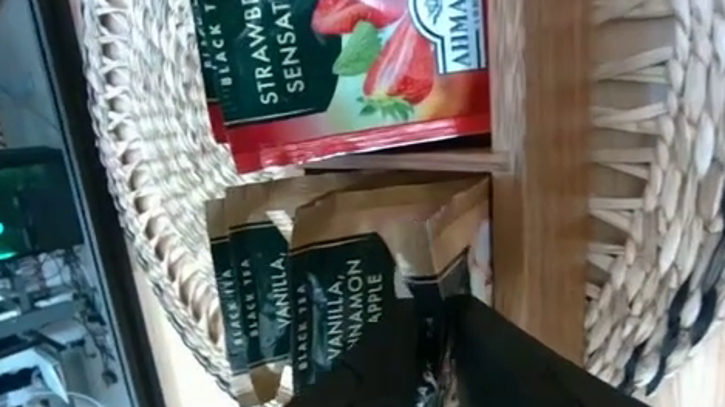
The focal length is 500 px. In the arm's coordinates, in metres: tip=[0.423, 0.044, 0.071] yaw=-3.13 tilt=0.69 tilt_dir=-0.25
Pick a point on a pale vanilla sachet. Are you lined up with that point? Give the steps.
Pale vanilla sachet: pixel (343, 299)
Where the gripper would land if lowered straight down: (488, 295)
Gap right in the image ≈ -0.022 m
Gap up in the image ≈ 0.002 m
Image right, in the arm's axes = (cos(yaw), sin(yaw)) = (cos(-3.13), sin(-3.13)) = (-1.000, -0.012)
Image up, in the arm's axes = (-sin(yaw), cos(yaw)) = (0.012, -1.000)
Move = gap right × image right + gap up × image up = -0.022 × (-1.000, -0.012) + 0.002 × (0.012, -1.000) = (0.022, -0.002) m
Goal = tip + move = (0.423, 0.044) + (0.022, -0.002) = (0.445, 0.042) m
Length of the move = √(0.022² + (-0.002)²) = 0.022 m
Lined up (within 0.02 m)? 0.022 ≥ 0.02, so no
